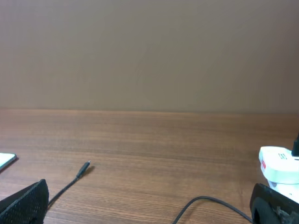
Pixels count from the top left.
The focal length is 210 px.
The side offset from the fingertips to the white socket at (291, 171) works out to 20.0 cm right.
The along-axis distance from the fingertips to the white socket at (291, 171) works out to 16.6 cm.
